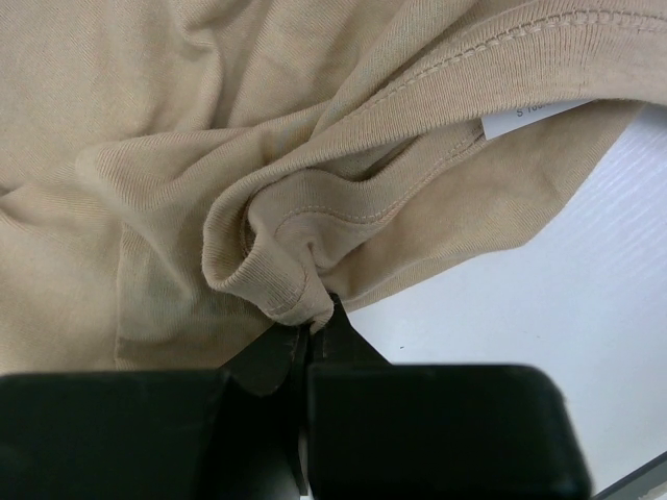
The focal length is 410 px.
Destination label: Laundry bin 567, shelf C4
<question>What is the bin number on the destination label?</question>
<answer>Bin 567</answer>
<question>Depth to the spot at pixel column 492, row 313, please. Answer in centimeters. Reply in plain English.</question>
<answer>Maybe 16.8 cm.</answer>
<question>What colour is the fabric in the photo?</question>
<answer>Tan or beige</answer>
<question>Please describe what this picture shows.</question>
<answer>A gripper's dark fingers are pinching the edge of a crumpled garment with a small printed tag, lying over a pale surface.</answer>
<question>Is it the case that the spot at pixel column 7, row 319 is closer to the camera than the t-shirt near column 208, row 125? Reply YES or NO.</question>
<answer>NO</answer>
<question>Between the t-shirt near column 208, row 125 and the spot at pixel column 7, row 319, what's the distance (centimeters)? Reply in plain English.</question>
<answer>The distance is about 10.9 cm.</answer>
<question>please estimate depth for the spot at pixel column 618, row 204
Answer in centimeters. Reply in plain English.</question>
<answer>Around 15.1 cm.</answer>
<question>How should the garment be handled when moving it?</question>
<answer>Grip a fold of the fabric firmly and lift it slowly so it doesn't slip or snag.</answer>
